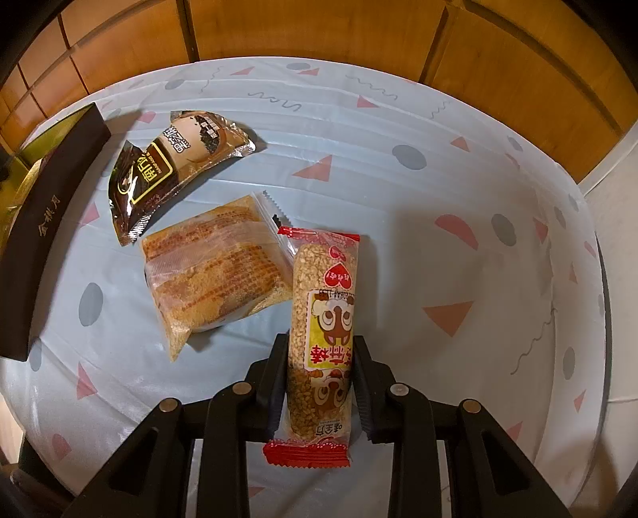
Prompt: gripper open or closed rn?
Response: Partly open

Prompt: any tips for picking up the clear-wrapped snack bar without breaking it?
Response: Grip gently, avoid crushing it

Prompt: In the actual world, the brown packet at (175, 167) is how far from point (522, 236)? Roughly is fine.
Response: 29 centimetres

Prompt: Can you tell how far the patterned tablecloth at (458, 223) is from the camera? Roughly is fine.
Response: 16 centimetres

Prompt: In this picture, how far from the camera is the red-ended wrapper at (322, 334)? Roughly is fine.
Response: 10 centimetres

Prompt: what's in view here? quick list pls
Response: Three wrapped snacks, a dark box with a gold interior, a patterned tablecloth and black gripper jaws.

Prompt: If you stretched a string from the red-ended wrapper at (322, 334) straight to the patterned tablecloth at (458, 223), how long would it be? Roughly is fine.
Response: 13 centimetres

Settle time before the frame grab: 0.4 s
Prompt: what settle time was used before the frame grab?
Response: The settle time was 0.4 s.

